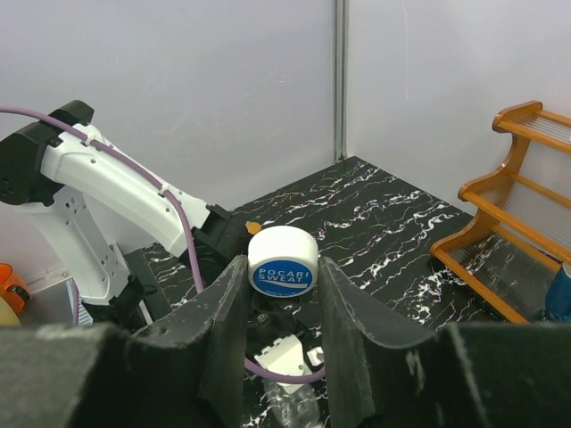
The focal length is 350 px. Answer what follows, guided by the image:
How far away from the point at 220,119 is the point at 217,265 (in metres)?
0.568

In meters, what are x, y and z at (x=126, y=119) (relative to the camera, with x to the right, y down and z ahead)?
(-0.355, -0.215, 0.757)

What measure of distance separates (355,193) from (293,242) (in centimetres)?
85.4

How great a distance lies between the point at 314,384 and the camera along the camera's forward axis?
1.834ft

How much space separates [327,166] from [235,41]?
1.654 ft

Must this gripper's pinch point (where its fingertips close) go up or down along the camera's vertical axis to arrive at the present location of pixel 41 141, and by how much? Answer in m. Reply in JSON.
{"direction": "up", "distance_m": 0.097}

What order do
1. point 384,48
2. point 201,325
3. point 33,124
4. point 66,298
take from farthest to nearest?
point 384,48 > point 66,298 > point 33,124 > point 201,325

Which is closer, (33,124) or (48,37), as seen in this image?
(33,124)

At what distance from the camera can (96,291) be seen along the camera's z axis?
514 millimetres

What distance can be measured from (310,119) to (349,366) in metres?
1.028

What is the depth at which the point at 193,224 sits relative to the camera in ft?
1.315

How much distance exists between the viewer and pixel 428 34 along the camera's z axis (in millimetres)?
750

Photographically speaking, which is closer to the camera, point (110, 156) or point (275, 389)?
point (110, 156)

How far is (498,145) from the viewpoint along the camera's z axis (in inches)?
28.67

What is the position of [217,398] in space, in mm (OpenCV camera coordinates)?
(-15, 37, 70)

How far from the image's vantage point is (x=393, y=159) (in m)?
1.003

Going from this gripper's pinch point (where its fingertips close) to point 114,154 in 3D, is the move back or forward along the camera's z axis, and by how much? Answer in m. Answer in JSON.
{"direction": "forward", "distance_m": 0.238}

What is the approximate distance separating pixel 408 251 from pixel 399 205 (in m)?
0.170

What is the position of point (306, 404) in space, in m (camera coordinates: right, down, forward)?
(0.027, 0.288, 0.536)

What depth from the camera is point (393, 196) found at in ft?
3.106

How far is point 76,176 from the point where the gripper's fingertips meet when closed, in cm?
32.6

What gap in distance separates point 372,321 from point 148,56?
80.4cm

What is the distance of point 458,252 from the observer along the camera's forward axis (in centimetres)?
76.2

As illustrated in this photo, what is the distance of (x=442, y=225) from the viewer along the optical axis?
0.838 m

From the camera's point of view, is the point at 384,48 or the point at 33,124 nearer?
the point at 33,124

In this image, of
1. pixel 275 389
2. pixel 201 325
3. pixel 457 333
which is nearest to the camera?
pixel 457 333

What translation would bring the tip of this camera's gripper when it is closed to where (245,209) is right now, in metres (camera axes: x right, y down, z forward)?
(-0.115, -0.041, 0.801)
